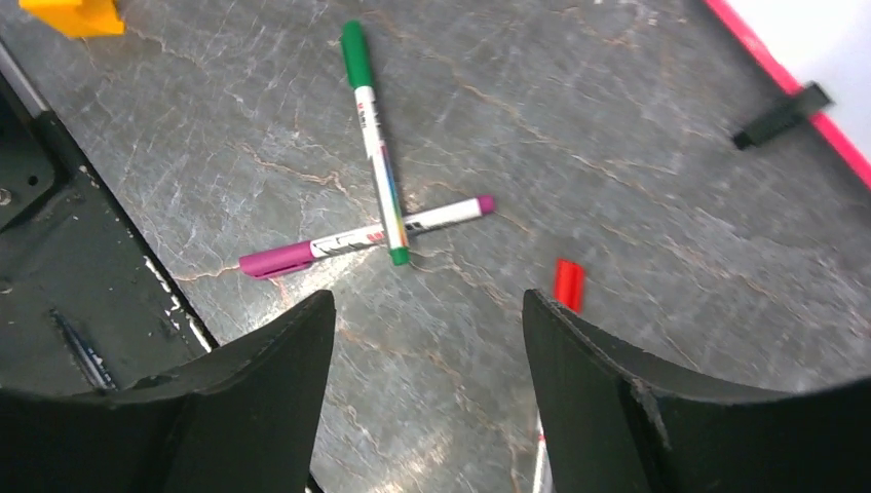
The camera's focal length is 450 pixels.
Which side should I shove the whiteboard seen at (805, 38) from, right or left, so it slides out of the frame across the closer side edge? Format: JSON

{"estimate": "left"}

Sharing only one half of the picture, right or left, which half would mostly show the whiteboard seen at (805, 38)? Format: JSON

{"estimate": "right"}

